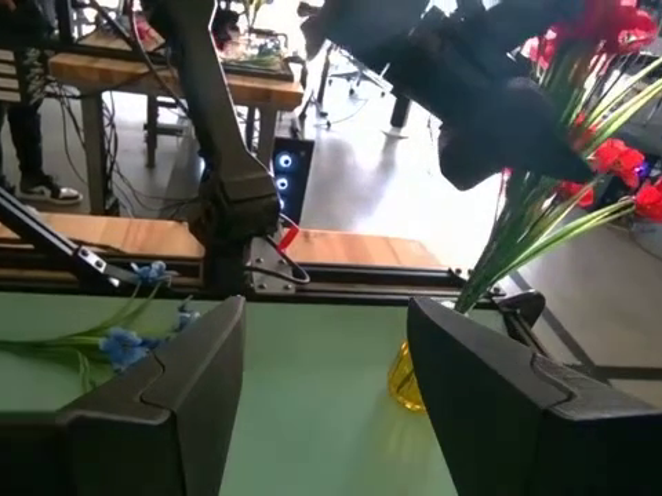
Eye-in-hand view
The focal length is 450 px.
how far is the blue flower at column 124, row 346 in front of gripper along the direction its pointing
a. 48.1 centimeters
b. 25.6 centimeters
b
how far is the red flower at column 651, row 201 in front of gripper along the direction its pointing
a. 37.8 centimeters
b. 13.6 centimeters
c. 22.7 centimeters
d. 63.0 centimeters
c
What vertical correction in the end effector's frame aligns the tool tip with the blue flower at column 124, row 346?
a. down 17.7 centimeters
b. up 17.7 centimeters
a
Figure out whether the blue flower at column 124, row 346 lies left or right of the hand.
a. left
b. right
a
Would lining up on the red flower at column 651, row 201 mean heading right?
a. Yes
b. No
a
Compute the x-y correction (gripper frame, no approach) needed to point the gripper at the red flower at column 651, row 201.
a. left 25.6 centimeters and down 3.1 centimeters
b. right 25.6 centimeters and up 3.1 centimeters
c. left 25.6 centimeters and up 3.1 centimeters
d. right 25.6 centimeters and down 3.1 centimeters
d
